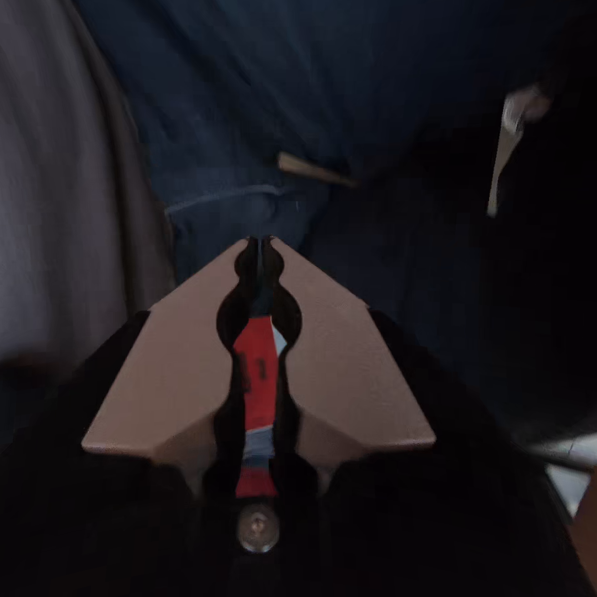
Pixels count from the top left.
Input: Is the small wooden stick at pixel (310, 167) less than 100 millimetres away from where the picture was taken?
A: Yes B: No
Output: B
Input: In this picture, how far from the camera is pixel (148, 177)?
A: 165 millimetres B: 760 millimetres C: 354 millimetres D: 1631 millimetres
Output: A
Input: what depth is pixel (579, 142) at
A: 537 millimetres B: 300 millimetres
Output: B
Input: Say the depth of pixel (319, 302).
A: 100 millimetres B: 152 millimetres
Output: A
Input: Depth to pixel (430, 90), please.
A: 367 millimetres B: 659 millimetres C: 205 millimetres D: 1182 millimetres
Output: C
